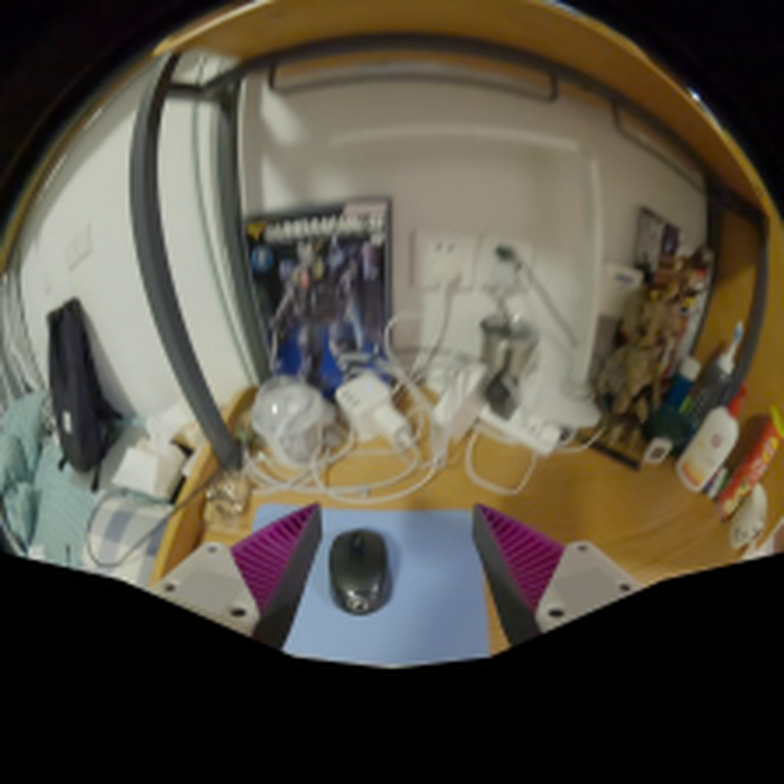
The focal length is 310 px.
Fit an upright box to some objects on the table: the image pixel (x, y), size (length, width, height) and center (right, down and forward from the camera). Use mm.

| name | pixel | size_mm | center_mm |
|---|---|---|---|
| clear plastic container | [288, 414] | [77, 76, 102] | [-126, 49, 379] |

